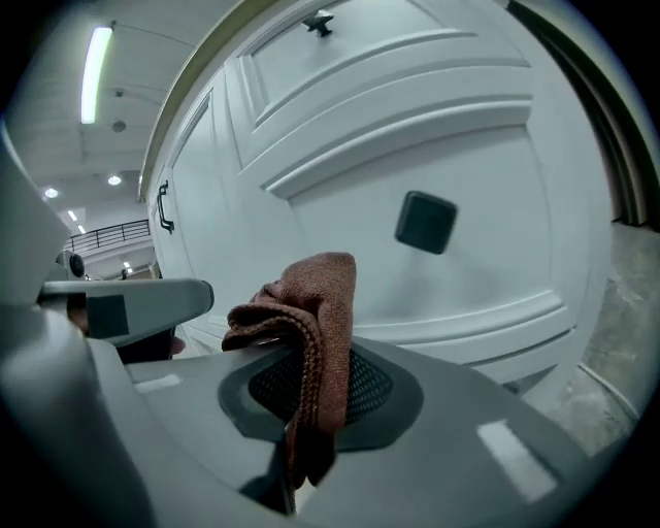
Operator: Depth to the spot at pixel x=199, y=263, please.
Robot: Approx. 23.1 cm.
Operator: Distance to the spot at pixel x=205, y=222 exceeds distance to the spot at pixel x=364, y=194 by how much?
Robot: Approx. 9.5 cm.
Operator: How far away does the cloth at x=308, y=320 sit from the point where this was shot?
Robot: Approx. 7.7 cm.
